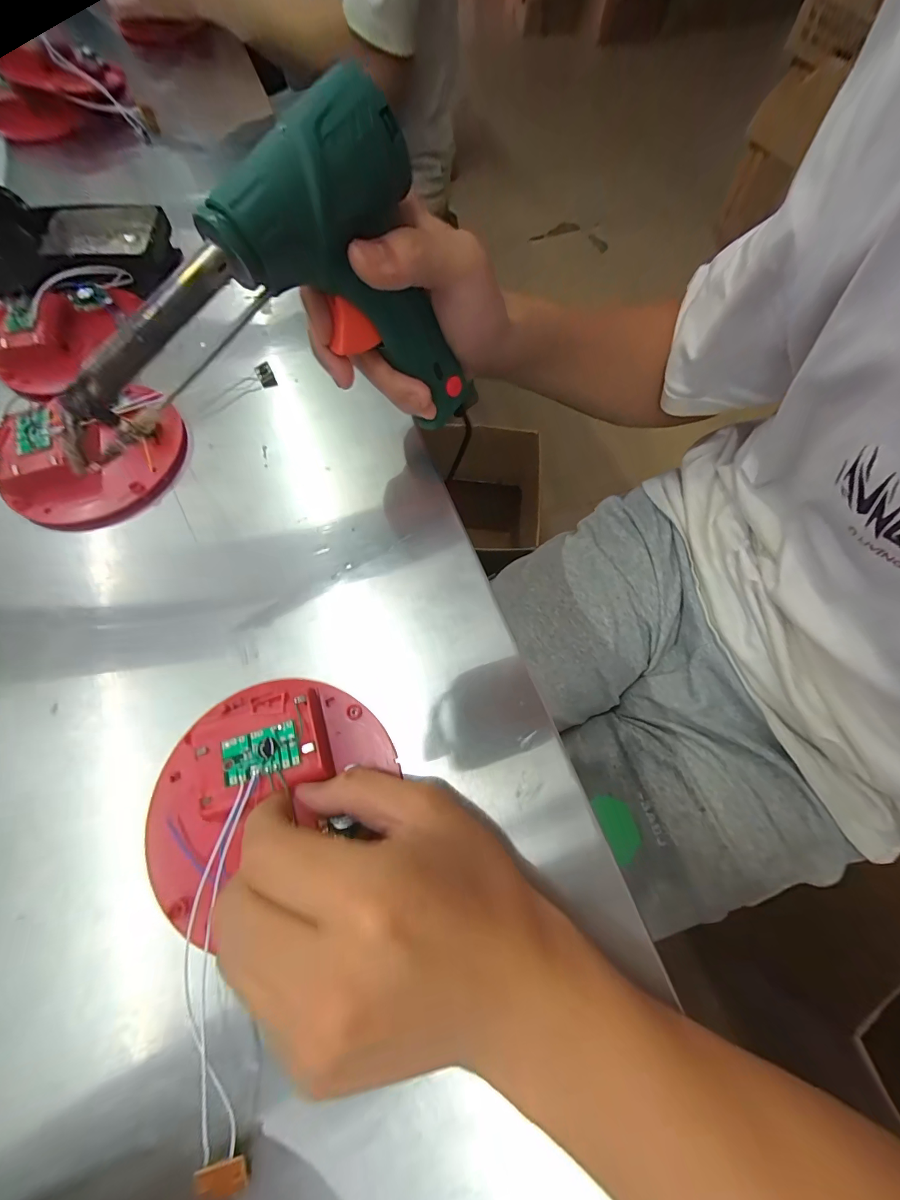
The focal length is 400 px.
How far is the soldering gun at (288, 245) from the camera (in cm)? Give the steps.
Edge pixels: (58, 400), (428, 297)
Actual span ≈ 18.5 cm
Span in the image = √((428 − 58)² + (400 − 297)²) = 384 px
Distance from the camera = focal length × actual span / span in the image = 400 × 18.5 / 384 = 19.3 cm
